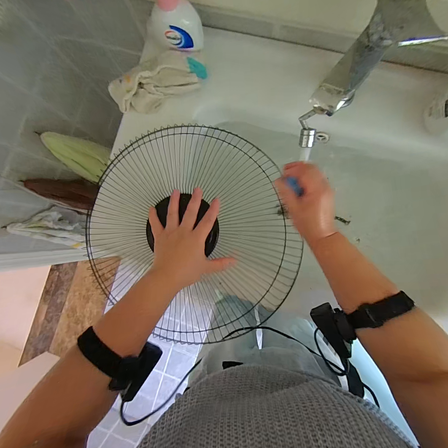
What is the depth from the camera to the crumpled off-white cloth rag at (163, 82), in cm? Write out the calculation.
Edge pixels: (116, 104), (200, 58)
Actual size across the line of sight ≈ 18.5 cm
Size in pixels = sqrt((200 - 116)^2 + (104 - 58)^2) = 96 px
Focal length ≈ 220 px
Distance from the camera = focal length * actual size / size in pixels = 220 * 18.5 / 96 = 42.4 cm
